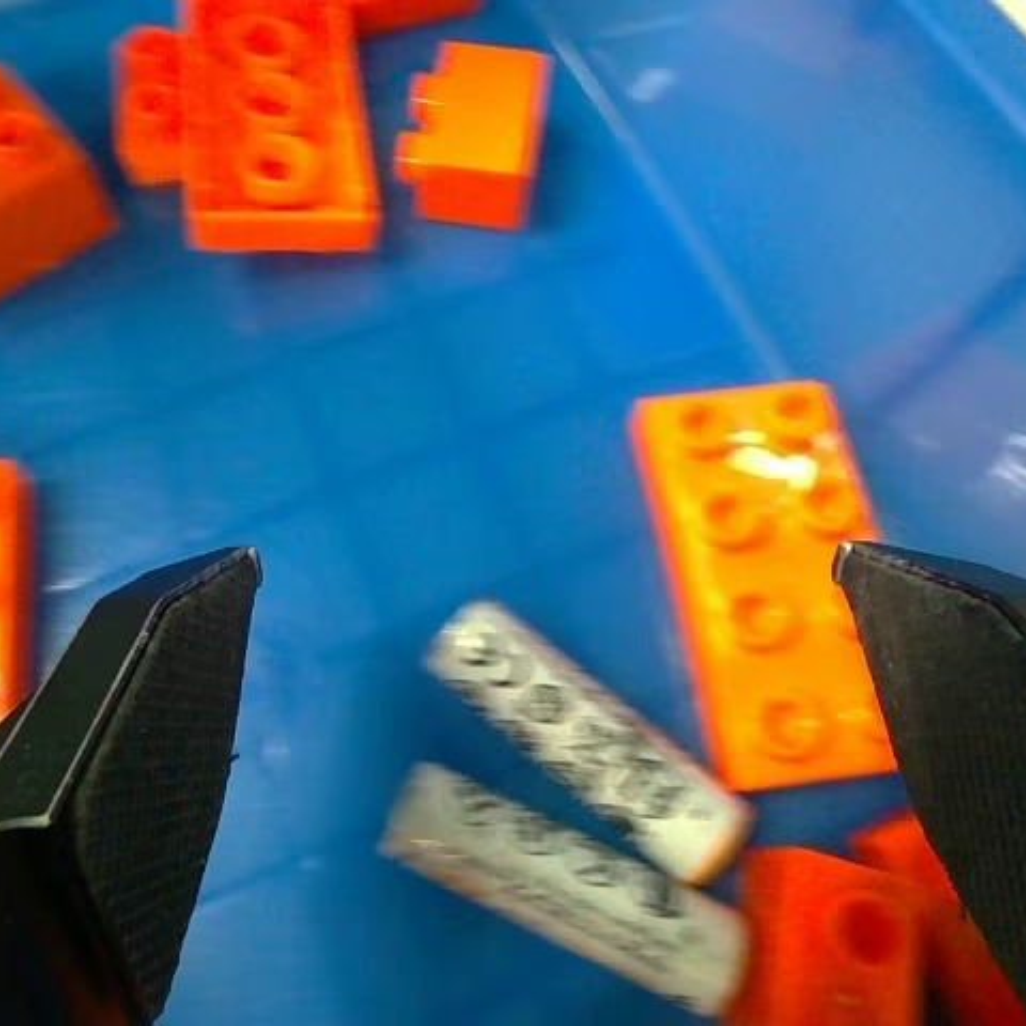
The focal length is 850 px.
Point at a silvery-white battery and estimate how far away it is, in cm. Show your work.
Position in the image: (601, 903)
Edge pixels: (399, 802), (743, 974)
Size in pixels = √((743 − 399)² + (974 − 802)²) = 385 px
Physical size ≈ 4.6 cm
Depth = focal length × physical size / size in pixels = 850 × 4.6 / 385 = 10.2 cm
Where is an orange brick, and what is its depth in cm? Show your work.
Position in the image: (749, 469)
Edge pixels: (730, 390), (828, 779)
Size in pixels = √((828 − 730)² + (779 − 390)²) = 401 px
Physical size ≈ 5.9 cm
Depth = focal length × physical size / size in pixels = 850 × 5.9 / 401 = 12.5 cm
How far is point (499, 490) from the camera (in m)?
0.134
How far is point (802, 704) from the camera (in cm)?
11.3
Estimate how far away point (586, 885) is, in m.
0.105
